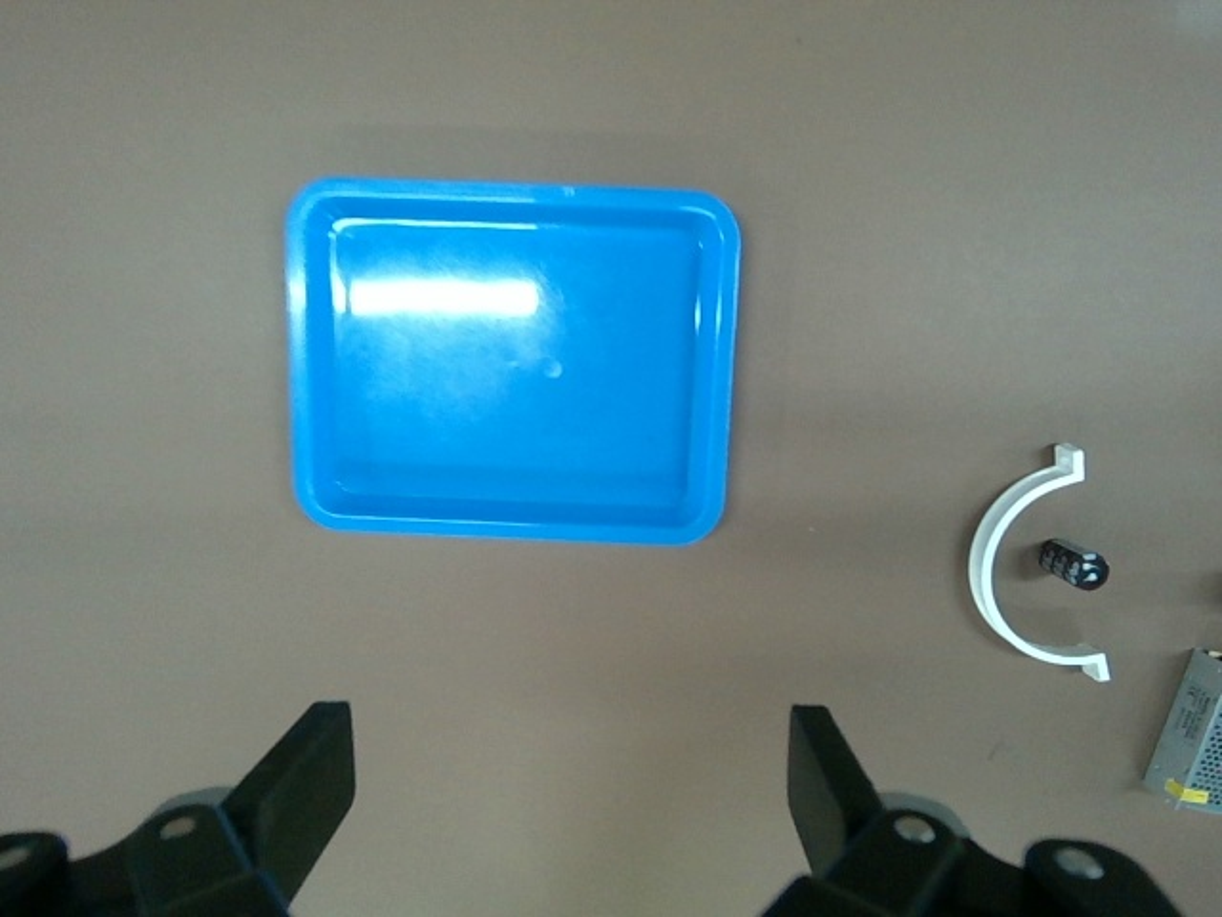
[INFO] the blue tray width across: 33.5 cm
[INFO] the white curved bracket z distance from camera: 57.7 cm
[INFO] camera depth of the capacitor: 56.2 cm
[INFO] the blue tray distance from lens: 57.9 cm
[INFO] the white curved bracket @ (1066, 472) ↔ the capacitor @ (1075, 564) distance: 7.2 cm
